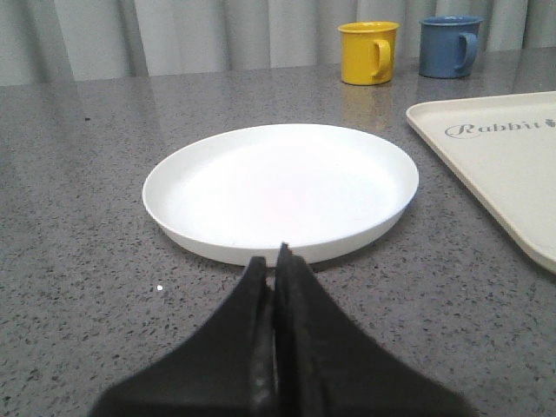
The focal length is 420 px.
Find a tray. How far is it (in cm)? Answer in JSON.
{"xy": [495, 141], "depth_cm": 35.7}
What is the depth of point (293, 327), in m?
0.085
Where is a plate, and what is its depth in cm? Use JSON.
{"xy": [319, 188], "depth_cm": 30.7}
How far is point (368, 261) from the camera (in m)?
0.231
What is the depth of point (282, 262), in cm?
11.5
